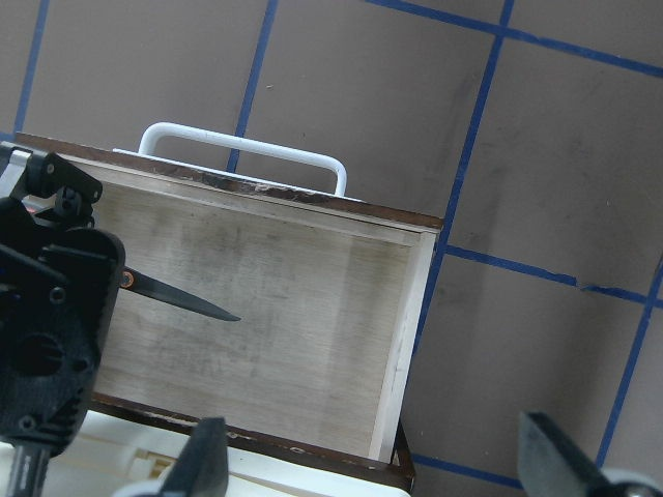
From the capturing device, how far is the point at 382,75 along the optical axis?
51.2 cm

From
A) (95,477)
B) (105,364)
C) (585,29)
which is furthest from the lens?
(585,29)

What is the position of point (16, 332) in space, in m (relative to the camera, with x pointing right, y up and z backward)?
(-0.148, -0.039, -0.224)

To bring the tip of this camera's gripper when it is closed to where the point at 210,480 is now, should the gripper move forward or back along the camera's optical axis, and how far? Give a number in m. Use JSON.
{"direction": "back", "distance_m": 0.034}

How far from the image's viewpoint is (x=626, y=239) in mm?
518

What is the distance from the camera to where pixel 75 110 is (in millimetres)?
523

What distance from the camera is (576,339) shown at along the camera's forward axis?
527 mm

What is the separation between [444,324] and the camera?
0.53 m

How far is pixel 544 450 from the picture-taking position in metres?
0.13

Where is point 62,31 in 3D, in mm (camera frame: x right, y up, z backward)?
(-292, 237, -517)

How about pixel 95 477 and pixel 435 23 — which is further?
pixel 435 23

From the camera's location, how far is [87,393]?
9.18 inches

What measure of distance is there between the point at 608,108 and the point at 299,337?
403mm

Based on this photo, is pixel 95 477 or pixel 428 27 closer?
pixel 95 477

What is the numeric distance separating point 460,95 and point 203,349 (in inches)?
14.34

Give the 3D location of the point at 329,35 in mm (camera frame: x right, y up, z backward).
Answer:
(-3, 228, -510)

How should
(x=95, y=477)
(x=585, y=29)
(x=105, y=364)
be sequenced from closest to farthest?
1. (x=95, y=477)
2. (x=105, y=364)
3. (x=585, y=29)

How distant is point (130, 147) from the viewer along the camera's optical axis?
525mm

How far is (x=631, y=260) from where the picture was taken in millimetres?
519

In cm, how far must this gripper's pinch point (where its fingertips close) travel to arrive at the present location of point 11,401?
17.8

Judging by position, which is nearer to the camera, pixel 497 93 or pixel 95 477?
pixel 95 477

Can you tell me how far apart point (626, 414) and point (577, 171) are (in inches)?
10.86

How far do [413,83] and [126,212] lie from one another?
0.32 metres

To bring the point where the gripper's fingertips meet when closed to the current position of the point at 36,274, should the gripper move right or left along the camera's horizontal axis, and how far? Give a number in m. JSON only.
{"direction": "left", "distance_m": 0.151}

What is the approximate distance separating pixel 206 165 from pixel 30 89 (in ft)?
0.69

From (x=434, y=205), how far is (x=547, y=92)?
6.58 inches

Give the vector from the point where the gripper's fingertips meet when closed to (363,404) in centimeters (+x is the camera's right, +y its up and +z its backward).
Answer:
(1.4, -7.4, -25.1)
